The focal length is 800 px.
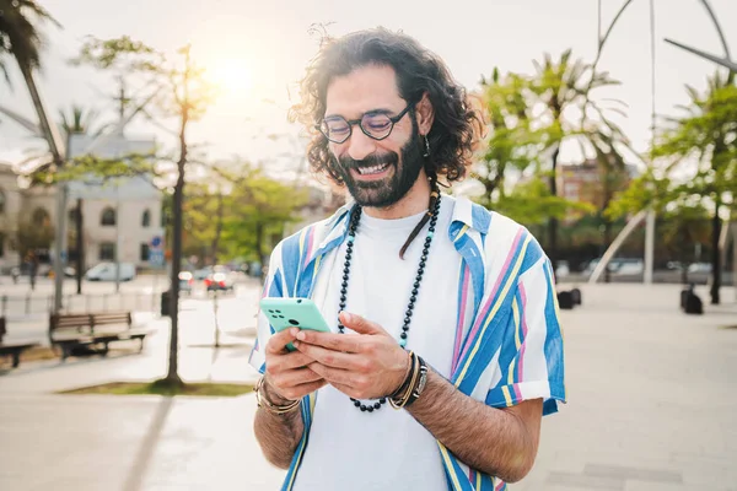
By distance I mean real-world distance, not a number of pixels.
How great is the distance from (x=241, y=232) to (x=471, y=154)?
31057mm

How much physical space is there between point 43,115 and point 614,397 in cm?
1480

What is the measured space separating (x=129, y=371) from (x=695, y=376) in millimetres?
9549

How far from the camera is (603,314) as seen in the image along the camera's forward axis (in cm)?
2770

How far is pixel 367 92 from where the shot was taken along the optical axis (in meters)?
2.00

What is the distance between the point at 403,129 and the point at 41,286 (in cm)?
5308

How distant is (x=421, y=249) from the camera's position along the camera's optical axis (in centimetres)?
202

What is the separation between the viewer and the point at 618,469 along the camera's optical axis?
22.7 feet

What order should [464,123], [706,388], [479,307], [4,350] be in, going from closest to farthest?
[479,307] < [464,123] < [706,388] < [4,350]

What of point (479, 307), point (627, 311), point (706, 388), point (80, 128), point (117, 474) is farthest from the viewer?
point (80, 128)

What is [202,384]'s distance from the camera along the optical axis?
12.0 metres

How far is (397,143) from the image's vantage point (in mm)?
2010

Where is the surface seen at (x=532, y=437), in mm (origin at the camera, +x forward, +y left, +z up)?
(1806, -372, -436)

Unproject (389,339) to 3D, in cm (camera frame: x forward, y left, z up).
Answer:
(157, -4, -19)

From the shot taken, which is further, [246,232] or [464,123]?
[246,232]

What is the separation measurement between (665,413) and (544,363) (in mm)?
8700

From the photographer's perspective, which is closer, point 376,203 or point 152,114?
point 376,203

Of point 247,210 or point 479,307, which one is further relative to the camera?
point 247,210

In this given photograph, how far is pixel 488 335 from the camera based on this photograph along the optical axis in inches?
70.4

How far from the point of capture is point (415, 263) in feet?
6.57

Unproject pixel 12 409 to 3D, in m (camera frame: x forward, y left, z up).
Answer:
(10.06, 4.49, -2.07)

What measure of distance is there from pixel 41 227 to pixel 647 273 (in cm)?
5549

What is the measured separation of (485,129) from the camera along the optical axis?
2.53 m
